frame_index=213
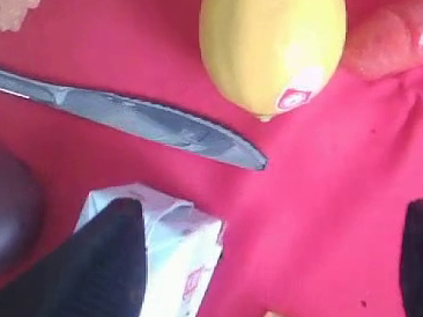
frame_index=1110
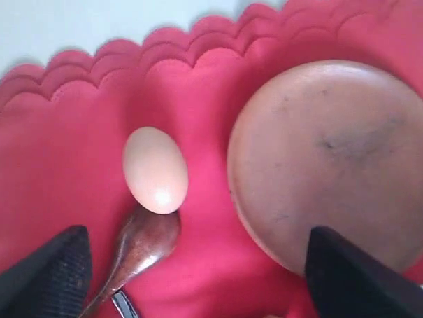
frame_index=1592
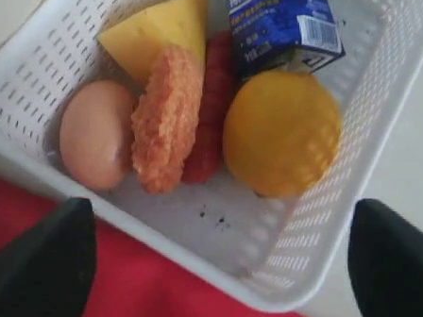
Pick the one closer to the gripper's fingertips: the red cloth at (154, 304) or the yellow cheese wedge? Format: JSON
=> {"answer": "red cloth"}
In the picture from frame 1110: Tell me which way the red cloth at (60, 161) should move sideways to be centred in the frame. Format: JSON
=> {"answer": "right"}
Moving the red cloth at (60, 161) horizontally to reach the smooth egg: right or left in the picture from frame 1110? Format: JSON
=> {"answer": "right"}
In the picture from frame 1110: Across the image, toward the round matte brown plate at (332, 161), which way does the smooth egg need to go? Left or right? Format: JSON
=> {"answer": "right"}
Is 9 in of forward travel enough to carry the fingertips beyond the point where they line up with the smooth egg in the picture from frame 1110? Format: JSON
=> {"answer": true}
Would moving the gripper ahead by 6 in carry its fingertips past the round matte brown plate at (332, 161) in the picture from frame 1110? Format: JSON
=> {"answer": true}
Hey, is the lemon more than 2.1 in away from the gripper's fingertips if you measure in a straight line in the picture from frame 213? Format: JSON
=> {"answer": true}
